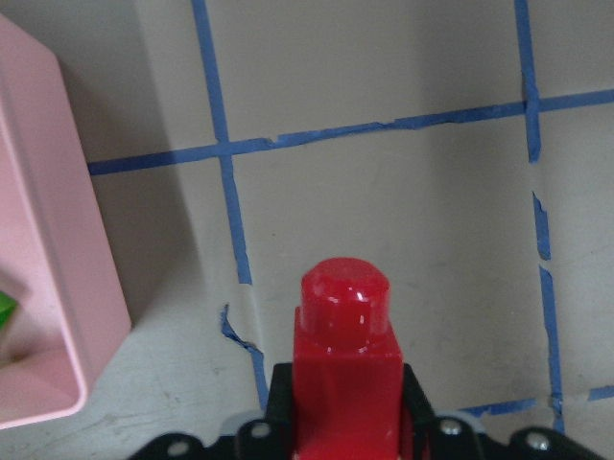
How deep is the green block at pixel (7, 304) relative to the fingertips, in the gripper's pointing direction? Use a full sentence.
The forward offset of the green block at pixel (7, 304) from the gripper's fingertips along the gripper's axis is 17.2cm.
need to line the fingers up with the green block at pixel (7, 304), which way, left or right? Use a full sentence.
Relative to the gripper, the green block at pixel (7, 304) is on the left.
